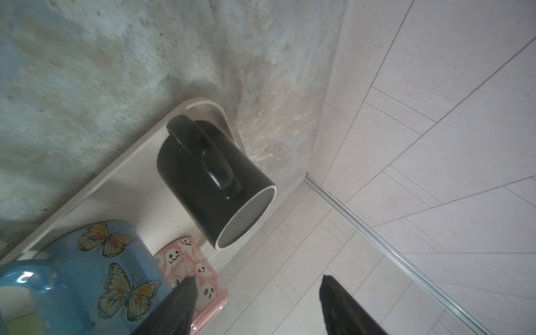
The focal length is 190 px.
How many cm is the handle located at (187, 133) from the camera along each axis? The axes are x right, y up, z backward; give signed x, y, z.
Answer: (-4.8, 2.8, -12.4)
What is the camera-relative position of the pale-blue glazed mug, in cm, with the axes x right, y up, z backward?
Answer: (-12.8, -7.7, -14.7)
